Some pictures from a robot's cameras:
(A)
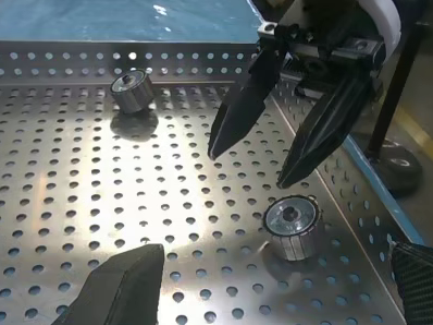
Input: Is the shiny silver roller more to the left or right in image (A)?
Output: Left
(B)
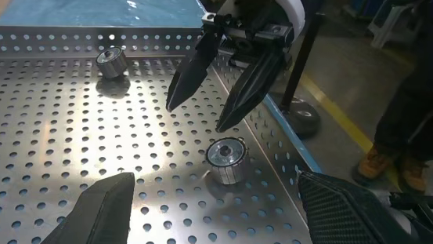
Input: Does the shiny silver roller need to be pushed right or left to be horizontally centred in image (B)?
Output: Right
